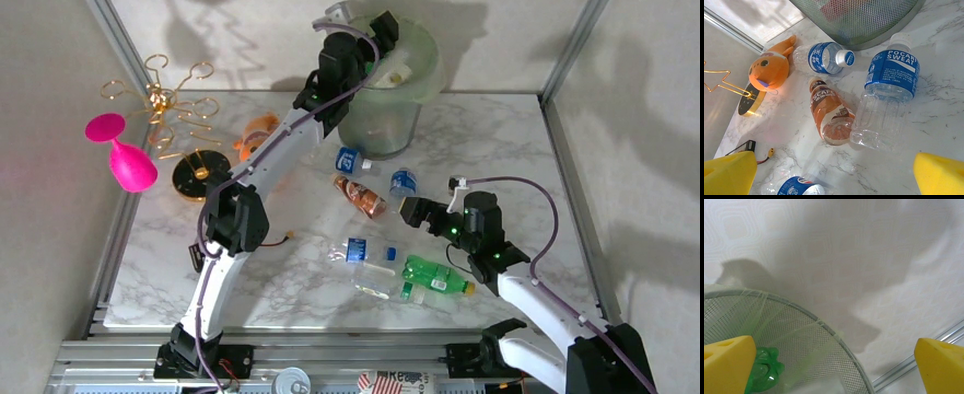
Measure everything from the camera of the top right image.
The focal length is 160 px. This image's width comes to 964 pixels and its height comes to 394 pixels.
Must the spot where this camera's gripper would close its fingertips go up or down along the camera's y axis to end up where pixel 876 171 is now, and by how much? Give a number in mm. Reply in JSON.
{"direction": "down", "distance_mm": 58}

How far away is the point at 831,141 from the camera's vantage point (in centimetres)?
21.7

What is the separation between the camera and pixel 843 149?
253 millimetres

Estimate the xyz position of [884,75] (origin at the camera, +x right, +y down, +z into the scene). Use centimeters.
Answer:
(5.8, -2.7, 18.4)

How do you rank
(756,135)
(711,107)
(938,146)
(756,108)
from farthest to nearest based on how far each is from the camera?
(711,107) → (756,108) → (756,135) → (938,146)

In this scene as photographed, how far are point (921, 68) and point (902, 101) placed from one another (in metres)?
0.07

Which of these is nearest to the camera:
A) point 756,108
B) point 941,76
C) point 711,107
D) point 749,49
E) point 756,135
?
point 941,76

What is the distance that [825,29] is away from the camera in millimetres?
309

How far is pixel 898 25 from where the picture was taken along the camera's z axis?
269mm

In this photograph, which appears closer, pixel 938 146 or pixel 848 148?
pixel 938 146

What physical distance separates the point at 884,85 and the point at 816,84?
15.7cm

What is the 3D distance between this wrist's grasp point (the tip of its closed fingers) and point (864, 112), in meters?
0.10

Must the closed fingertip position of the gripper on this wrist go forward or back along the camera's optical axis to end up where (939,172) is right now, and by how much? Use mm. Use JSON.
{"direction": "back", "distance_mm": 21}

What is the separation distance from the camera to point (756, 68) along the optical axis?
0.42 m

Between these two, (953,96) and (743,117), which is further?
(743,117)

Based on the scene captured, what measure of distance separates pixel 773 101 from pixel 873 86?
36.5cm

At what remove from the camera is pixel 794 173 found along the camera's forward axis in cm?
29.8

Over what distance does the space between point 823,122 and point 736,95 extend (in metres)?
0.69

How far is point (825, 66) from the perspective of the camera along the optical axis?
0.990 ft

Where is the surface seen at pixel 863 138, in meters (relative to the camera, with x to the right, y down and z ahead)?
(0.031, 0.043, 0.171)

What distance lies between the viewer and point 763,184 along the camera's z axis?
0.34 metres

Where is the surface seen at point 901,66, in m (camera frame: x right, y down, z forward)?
(0.077, -0.037, 0.183)

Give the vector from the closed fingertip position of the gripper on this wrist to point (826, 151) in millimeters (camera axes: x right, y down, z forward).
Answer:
(-13, 53, 179)

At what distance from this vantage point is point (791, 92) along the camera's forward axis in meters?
0.43

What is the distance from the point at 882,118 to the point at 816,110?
0.341ft

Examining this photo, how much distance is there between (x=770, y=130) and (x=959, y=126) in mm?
395

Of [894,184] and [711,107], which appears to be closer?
[894,184]
